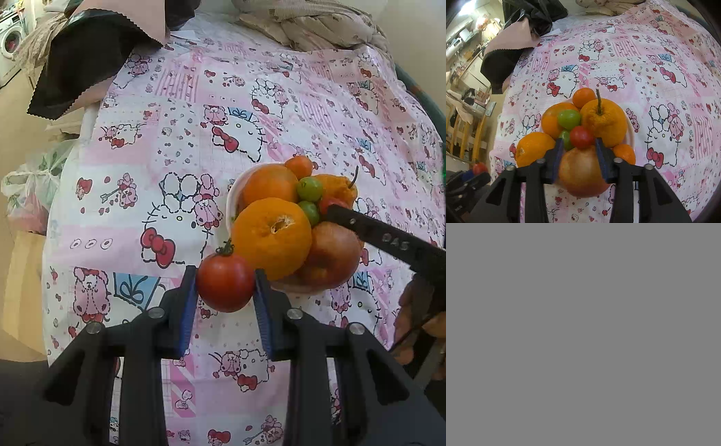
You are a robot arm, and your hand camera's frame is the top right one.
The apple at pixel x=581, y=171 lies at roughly 10.6 cm from the camera.
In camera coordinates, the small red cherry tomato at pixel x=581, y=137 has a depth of 12.5 cm.
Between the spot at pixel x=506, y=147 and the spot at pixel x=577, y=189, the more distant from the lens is the spot at pixel x=506, y=147.
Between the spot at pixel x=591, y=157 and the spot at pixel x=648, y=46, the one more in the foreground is the spot at pixel x=591, y=157.
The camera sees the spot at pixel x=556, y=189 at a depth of 17.6 cm.
